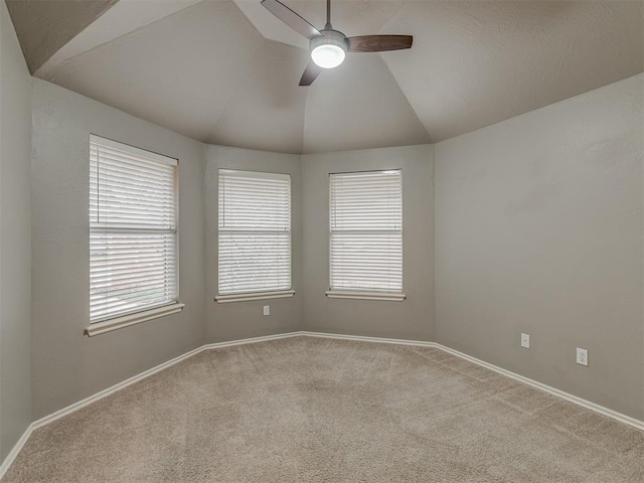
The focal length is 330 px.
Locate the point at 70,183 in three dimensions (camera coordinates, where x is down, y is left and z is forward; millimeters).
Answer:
(-436, 1893, 2506)

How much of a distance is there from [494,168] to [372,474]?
111 inches

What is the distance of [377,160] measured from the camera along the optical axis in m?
4.03

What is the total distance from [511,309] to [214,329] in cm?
315

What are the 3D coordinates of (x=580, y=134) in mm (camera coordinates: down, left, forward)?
(-829, -1997, 2570)

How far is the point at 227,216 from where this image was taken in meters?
3.94

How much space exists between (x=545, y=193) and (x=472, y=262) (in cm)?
96

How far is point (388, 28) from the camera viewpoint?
8.50 ft

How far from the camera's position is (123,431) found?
223 cm

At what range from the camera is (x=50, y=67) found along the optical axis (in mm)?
2262

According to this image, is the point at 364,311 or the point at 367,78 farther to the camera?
the point at 364,311

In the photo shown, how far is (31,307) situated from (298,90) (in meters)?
2.85

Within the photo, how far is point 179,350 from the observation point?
352cm

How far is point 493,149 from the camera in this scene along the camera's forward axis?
3.24 m

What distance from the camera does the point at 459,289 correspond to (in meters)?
3.62

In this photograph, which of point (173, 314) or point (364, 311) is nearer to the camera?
point (173, 314)

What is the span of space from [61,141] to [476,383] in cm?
386

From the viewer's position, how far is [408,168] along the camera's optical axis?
395 cm

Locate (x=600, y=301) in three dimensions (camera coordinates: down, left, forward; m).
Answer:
(0.45, -2.08, 2.48)

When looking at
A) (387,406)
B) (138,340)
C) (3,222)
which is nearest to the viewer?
(3,222)

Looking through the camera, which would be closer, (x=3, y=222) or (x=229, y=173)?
(x=3, y=222)

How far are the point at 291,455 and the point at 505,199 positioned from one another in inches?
110

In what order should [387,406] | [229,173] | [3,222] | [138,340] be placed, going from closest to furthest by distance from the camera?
[3,222], [387,406], [138,340], [229,173]
